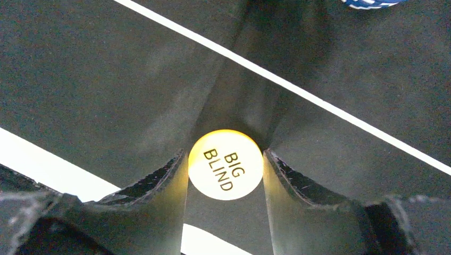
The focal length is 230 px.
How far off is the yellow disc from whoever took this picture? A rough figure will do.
15 cm
